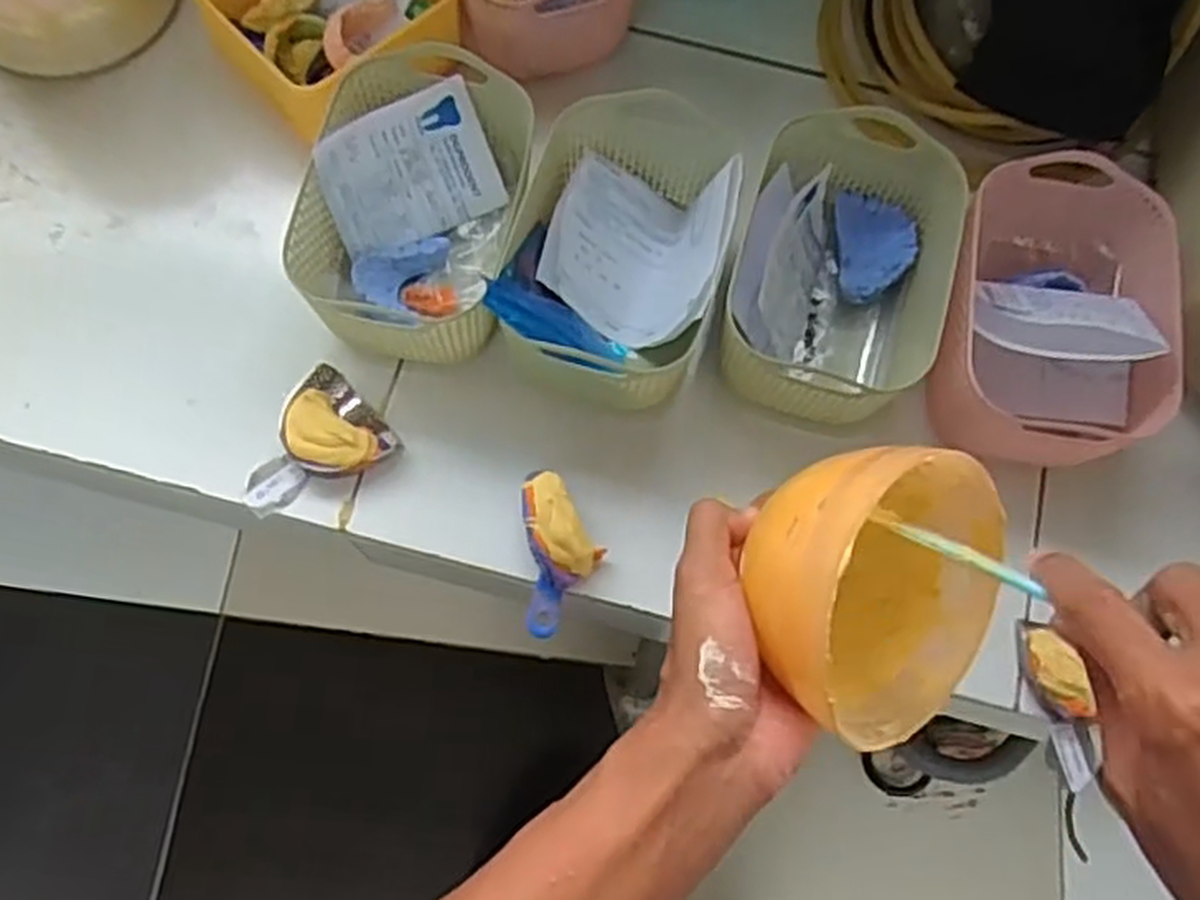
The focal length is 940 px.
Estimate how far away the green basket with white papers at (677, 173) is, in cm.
56.0
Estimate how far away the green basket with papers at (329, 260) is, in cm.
56.6
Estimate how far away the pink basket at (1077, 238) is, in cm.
56.0
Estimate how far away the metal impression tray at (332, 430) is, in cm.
55.0
